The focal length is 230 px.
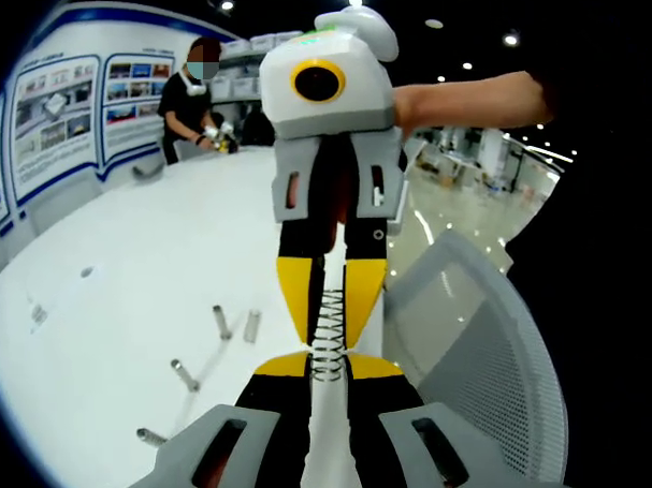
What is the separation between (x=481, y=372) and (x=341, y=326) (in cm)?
18.9

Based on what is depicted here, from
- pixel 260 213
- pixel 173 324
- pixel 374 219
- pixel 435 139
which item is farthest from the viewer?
pixel 435 139

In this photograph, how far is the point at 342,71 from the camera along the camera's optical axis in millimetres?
88

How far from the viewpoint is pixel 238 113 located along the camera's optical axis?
3.02 meters

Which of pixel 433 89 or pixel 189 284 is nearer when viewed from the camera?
pixel 433 89

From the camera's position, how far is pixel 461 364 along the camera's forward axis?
0.20m

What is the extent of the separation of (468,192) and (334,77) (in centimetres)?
599.7

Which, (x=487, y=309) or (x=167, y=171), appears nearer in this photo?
(x=487, y=309)

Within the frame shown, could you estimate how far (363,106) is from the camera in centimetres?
10.8

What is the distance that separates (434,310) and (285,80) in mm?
313

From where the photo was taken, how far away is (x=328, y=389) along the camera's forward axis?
22.4 cm

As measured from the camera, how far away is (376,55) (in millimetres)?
95

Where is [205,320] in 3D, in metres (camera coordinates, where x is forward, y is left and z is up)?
(0.281, 0.172, -0.109)

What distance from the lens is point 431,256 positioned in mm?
327

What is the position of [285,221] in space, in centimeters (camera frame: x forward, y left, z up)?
(12.8, 2.3, 1.3)

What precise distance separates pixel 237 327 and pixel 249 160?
1.14 metres

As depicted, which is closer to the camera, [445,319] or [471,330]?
[471,330]

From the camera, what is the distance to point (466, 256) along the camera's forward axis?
0.864ft

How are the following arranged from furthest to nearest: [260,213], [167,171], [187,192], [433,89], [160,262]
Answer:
[167,171] → [187,192] → [260,213] → [160,262] → [433,89]

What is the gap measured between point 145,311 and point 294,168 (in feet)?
1.08

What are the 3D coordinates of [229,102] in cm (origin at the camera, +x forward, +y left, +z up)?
(212.8, 112.7, 167.2)

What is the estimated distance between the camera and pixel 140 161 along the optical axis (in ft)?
5.55

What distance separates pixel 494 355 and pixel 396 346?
156 mm
